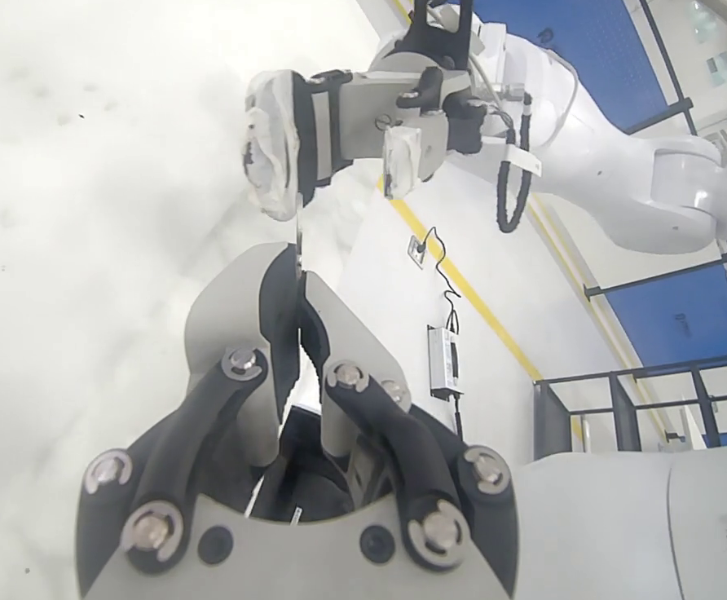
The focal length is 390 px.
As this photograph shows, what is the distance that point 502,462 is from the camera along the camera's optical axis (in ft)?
0.27

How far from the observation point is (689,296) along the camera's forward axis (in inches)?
152.06

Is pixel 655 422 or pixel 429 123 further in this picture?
pixel 655 422

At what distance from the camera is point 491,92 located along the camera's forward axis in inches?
9.93

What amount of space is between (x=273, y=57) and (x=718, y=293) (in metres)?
4.72

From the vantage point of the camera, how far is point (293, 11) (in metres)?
0.39

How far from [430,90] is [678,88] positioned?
11.208 feet

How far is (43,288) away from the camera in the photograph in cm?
16.0

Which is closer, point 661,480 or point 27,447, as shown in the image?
point 27,447

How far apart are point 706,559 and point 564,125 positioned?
0.33m

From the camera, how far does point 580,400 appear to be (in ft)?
9.36

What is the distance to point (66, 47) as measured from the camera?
0.617ft

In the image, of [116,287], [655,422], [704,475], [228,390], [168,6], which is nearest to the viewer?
[228,390]

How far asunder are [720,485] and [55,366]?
1.526ft

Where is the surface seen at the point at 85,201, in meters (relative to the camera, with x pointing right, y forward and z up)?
(-0.145, 0.182, 0.051)

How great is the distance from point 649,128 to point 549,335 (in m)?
1.58

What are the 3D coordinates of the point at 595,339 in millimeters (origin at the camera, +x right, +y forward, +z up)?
(2177, 3969, -370)

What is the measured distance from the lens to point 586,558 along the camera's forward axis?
1.141 ft

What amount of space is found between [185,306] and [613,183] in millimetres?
353

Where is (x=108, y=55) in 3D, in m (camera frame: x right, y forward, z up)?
(-0.156, 0.208, 0.151)

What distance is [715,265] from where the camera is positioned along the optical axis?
360.4 centimetres

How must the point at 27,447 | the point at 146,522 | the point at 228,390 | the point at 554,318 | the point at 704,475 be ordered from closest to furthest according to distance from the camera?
1. the point at 146,522
2. the point at 228,390
3. the point at 27,447
4. the point at 704,475
5. the point at 554,318

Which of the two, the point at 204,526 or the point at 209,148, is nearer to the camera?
the point at 204,526
